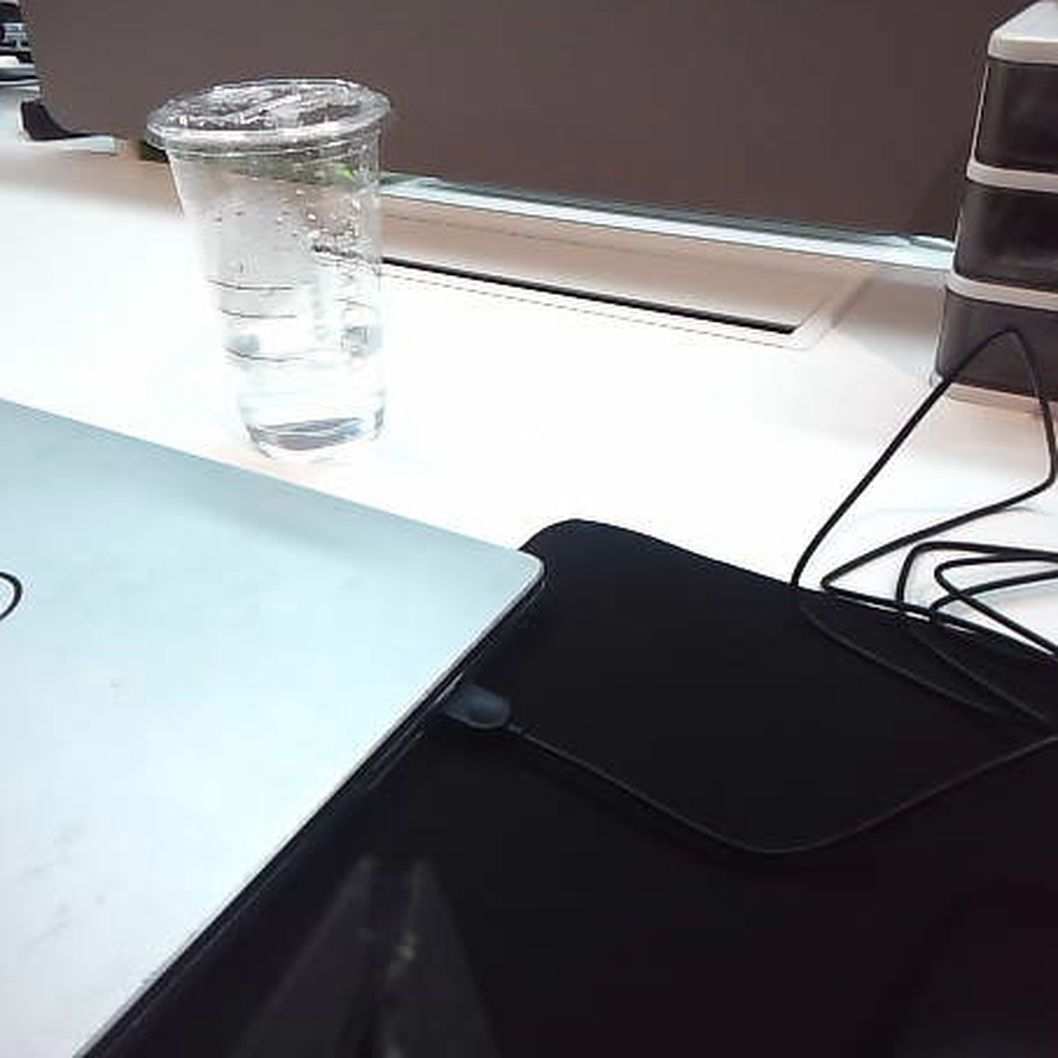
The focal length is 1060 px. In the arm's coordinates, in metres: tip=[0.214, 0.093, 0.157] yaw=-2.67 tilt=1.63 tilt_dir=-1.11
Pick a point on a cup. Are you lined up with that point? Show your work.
Cup: pixel (274, 159)
Spot straight below the gripper: below the picture
Offset right in the picture ≈ -0.077 m
Offset up in the picture ≈ 0.333 m
Picture right, in the arm's axes = (cos(yaw), sin(yaw)) = (cos(-2.67), sin(-2.67)) = (-0.891, -0.454)
Picture up, in the arm's axes = (-sin(yaw), cos(yaw)) = (0.454, -0.891)
Move = offset right · picture right + offset up · picture up = -0.077 · (-0.891, -0.454) + 0.333 · (0.454, -0.891) = (0.220, -0.262) m
New position = tip + move = (0.214, 0.093) + (0.220, -0.262) = (0.434, -0.169) m
Distance to move = √(0.220² + (-0.262)²) = 0.342 m
Lined up (within 0.02 m)? 0.342 ≥ 0.02, so no
